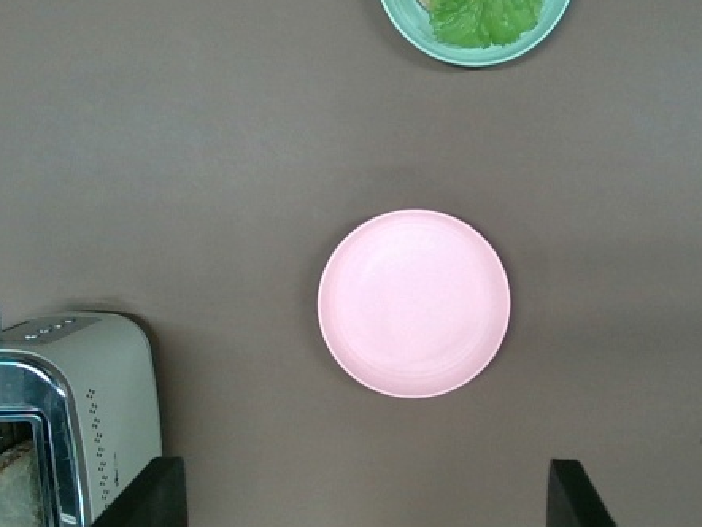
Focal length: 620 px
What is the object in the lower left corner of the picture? A toaster
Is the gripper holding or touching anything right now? No, the gripper isn't holding or touching anything.
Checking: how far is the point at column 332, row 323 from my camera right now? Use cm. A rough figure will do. 65 cm.
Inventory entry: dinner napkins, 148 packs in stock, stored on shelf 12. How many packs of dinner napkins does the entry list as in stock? 148 packs
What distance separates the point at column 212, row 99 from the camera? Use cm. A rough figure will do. 65 cm.
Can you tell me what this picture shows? An empty pink plate sits on a grey-brown surface, with a toaster at the lower left and part of a teal dish with a green lettuce leaf at the top.
